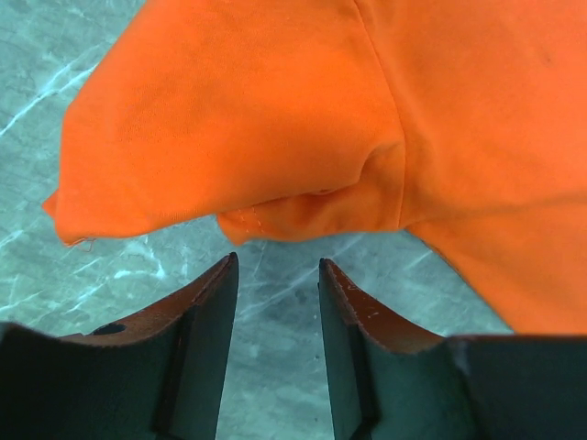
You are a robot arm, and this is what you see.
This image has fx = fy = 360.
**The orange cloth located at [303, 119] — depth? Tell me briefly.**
Estimated at 0.134 m.

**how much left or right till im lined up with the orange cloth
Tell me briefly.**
Looks like 0.010 m to the right.

